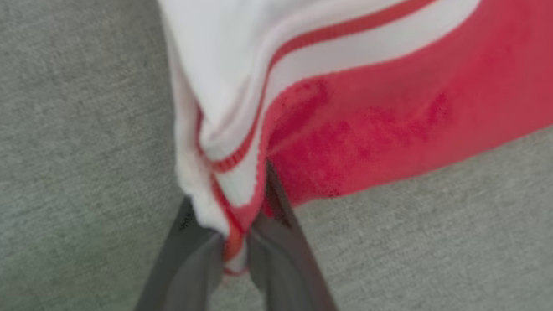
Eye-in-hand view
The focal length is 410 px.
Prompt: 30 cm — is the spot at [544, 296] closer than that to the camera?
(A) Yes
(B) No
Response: A

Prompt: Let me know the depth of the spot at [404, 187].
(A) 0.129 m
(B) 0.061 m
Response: A

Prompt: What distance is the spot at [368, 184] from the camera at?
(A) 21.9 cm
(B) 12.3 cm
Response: B

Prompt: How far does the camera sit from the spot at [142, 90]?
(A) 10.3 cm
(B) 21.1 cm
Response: A

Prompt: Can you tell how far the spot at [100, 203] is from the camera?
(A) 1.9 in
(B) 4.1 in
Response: B

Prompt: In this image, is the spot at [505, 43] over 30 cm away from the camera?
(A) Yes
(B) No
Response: B

